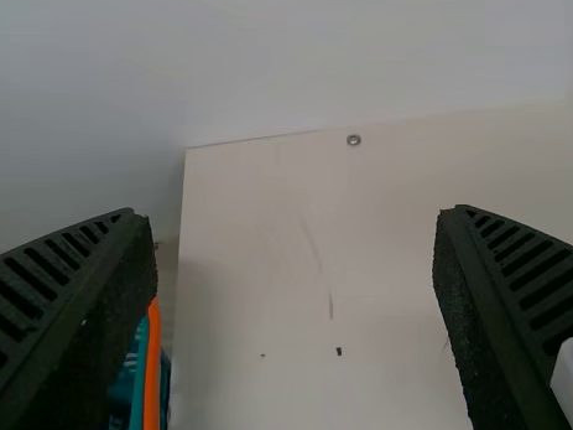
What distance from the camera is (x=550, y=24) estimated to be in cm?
38.8

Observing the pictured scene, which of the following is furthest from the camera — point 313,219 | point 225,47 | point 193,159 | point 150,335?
point 193,159

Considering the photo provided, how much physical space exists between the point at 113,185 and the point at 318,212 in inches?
9.35

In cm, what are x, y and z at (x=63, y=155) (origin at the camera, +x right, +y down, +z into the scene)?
(-21.9, -5.9, 49.0)

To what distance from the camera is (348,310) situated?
0.39 meters

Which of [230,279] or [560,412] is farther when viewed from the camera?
[230,279]

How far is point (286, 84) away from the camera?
1.414ft

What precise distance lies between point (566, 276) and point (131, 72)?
0.39 metres

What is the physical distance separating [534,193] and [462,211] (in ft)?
1.15

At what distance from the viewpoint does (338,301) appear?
391 millimetres

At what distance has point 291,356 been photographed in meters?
0.38

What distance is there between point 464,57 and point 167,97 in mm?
270

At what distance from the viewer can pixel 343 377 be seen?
1.186ft

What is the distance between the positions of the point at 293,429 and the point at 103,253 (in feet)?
0.94

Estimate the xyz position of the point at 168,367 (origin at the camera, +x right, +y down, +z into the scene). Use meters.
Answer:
(-0.090, 0.117, 0.391)

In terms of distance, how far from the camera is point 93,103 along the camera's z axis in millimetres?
437

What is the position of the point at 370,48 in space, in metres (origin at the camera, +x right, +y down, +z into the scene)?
(0.073, -0.143, 0.402)

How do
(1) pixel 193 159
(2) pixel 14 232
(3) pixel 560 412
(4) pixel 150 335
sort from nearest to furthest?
(3) pixel 560 412 < (4) pixel 150 335 < (1) pixel 193 159 < (2) pixel 14 232

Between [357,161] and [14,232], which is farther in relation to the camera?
[14,232]

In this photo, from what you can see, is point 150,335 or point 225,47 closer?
point 150,335

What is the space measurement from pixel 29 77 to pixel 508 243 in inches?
16.59

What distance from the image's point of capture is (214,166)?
479 millimetres

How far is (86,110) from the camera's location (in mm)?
443
